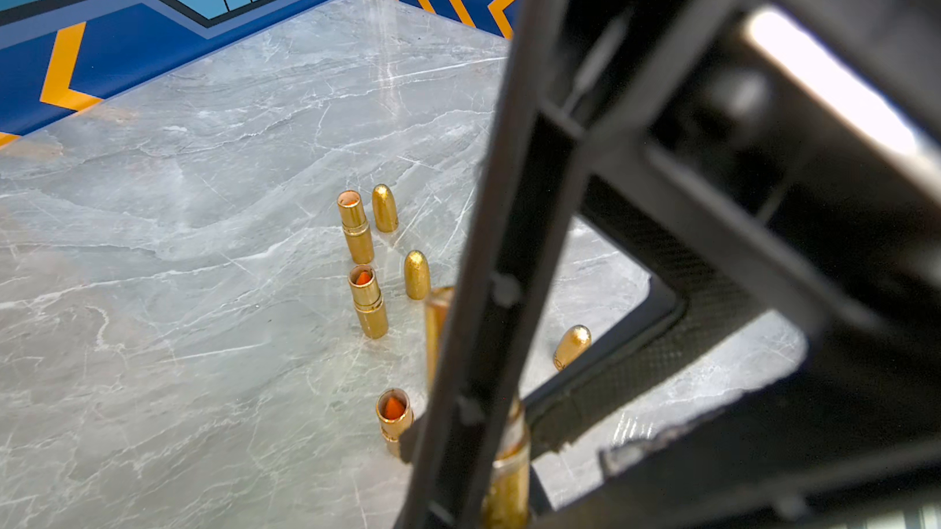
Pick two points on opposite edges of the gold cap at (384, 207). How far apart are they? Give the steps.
Actual span ≈ 3.8 cm
Opposite edges: (381, 184), (388, 231)
Span in pixels = sqrt((388 - 381)^2 + (231 - 184)^2) = 48 px
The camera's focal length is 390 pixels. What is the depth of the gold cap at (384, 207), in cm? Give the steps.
Distance from the camera = focal length * actual span / span in pixels = 390 * 3.8 / 48 = 30.9 cm
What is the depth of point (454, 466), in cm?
4.9
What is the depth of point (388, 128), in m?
0.418
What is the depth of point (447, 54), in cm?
52.1
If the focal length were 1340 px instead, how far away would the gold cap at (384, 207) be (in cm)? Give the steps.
Distance from the camera = focal length * actual span / span in pixels = 1340 * 3.8 / 48 = 106.1 cm
